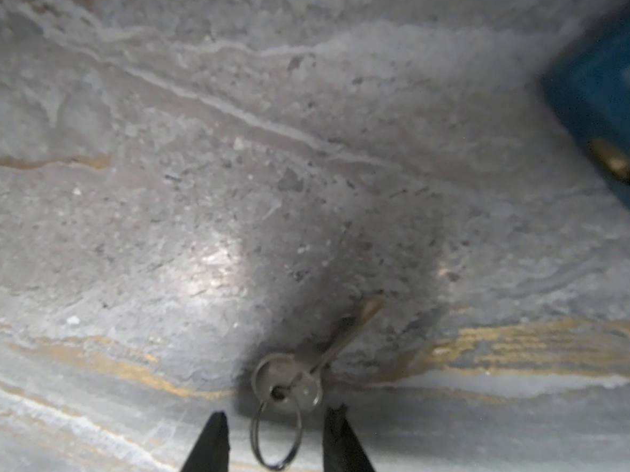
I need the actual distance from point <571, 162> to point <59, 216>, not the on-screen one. Measured point to point, point <571, 162> and point <59, 216> are 118 millimetres apart.
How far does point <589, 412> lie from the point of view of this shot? From where the picture was taken, point <589, 412> is about 95 millimetres away.
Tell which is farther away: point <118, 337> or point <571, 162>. Of the two, point <118, 337> and point <571, 162>, the farther is point <118, 337>.
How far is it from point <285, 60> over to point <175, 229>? Measured point to point, point <285, 60> and point <175, 229> are 45 millimetres apart.
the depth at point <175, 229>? By my estimate, point <175, 229> is 87 millimetres from the camera.
